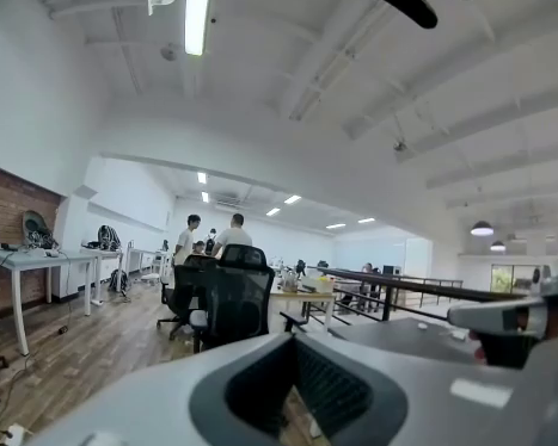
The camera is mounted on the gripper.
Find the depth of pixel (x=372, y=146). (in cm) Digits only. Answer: 357.6
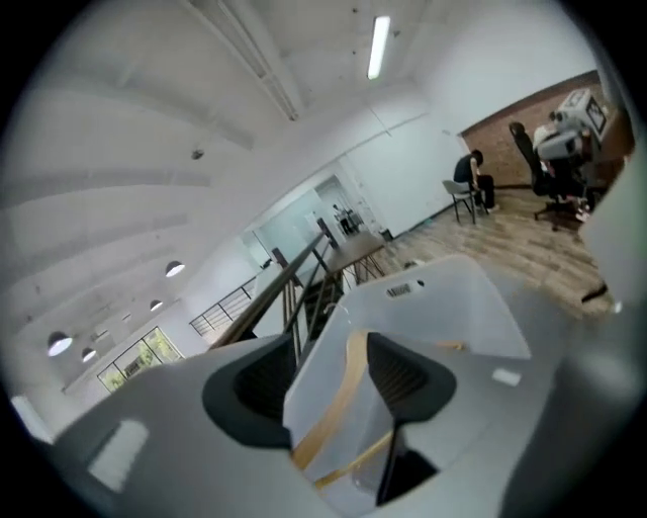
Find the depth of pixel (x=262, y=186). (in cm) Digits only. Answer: 338.7
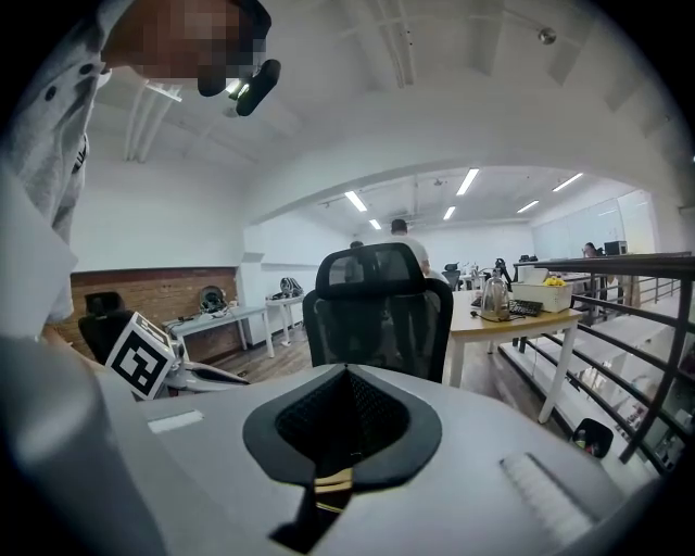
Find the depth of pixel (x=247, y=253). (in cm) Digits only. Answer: 238.7
